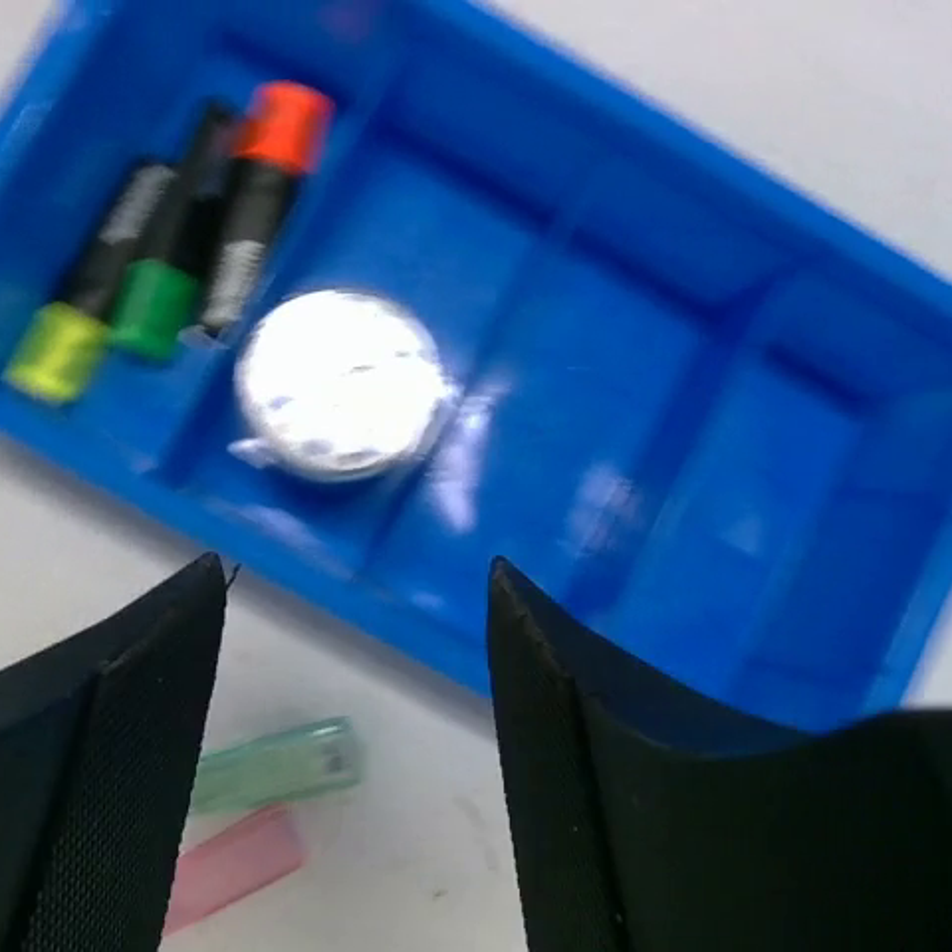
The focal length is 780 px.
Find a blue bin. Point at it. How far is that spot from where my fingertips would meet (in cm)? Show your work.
Where the fingertips would meet: pixel (352, 574), depth ≈ 14.9 cm
Blue bin: pixel (633, 407), depth ≈ 33.1 cm
Ahead = object depth − fingertip depth = 33.1 − 14.9 = 18.2 cm
Right of the fingertips ≈ 11.2 cm
Down from the fingertips ≈ -5.1 cm
Straight-line distance = √(ahead² + right² + down²) = √(18.2² + 11.2² + (-5.1)²) = 22.0 cm
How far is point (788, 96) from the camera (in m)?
0.351
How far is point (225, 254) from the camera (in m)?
0.306
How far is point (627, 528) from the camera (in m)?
0.304
